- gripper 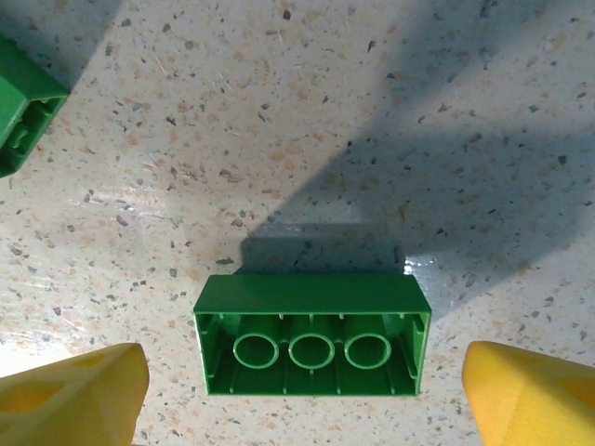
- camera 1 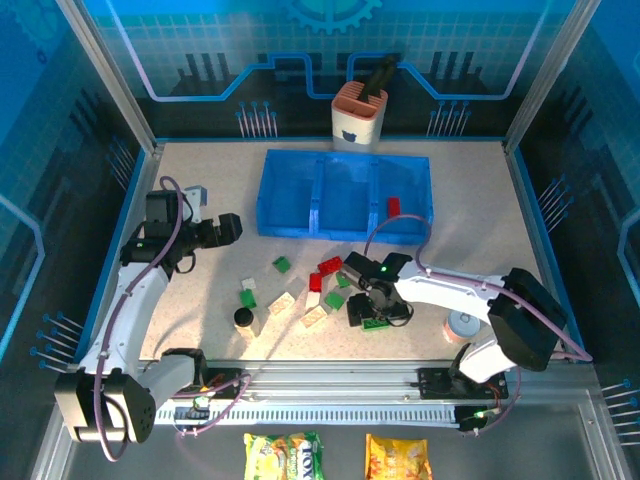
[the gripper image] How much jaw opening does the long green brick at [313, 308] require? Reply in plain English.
The real width of the long green brick at [313, 308] is roughly 3.6 cm.
